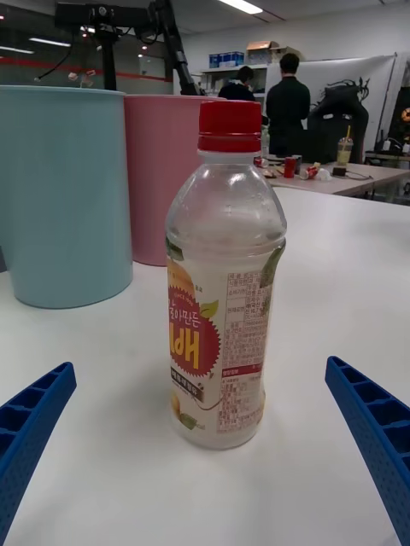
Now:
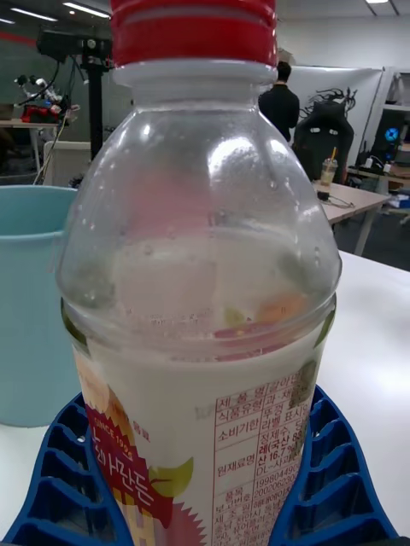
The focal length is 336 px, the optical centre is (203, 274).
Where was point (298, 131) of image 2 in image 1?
[311, 120]
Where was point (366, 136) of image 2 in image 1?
[383, 124]
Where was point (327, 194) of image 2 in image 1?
[344, 170]
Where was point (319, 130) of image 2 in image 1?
[332, 115]
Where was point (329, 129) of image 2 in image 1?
[342, 114]
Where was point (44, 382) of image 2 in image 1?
[70, 257]
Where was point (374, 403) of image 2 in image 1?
[396, 290]
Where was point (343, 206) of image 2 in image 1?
[361, 179]
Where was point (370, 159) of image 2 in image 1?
[387, 141]
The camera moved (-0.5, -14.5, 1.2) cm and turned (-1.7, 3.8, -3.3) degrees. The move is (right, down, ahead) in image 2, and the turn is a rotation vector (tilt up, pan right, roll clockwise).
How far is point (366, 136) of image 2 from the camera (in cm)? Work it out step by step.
Match in image 1: (383, 124)
Lens distortion: small
With the camera's turn undone = (383, 124) rotated by (1.7, -3.8, 3.3) degrees = (366, 127)
Shift in y = 127 - 136 = -9 px, too small to triangulate
Estimated depth ≈ 547.7 cm
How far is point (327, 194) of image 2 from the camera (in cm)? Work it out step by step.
Match in image 1: (344, 170)
Lens distortion: small
With the camera's turn undone = (344, 170) rotated by (1.7, -3.8, 3.3) degrees = (326, 169)
Shift in y = 169 - 194 = -25 px
Pixels from centre = 169 - 274 = -105 px
Depth = (focal length · move down - pixels from centre · move ahead) / shift = (336 · (-14.5) - (-105) · 1.2) / (-25) = (-4872 - (-126)) / (-25) = -4746 / (-25) = 189.8 cm
